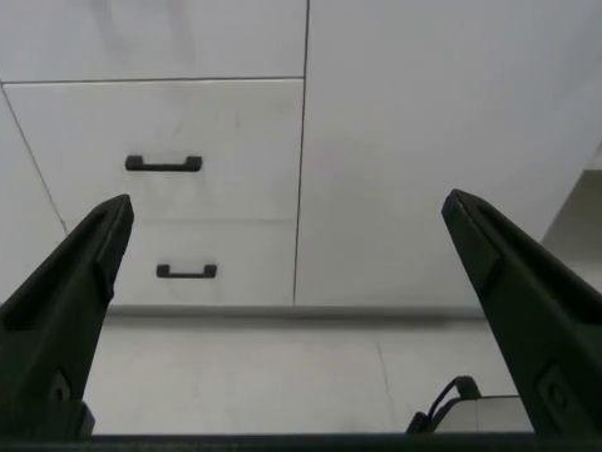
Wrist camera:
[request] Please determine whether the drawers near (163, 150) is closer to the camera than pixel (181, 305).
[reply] Yes
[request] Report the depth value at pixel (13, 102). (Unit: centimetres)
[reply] Around 48.8 centimetres.
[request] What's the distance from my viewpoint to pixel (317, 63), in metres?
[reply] I'd say 0.483 metres.
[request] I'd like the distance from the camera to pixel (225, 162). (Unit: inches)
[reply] Approximately 22.0 inches.
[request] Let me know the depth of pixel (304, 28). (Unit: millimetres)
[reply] About 458 millimetres from the camera.
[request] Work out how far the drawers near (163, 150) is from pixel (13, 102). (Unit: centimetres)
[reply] That's roughly 19.4 centimetres.
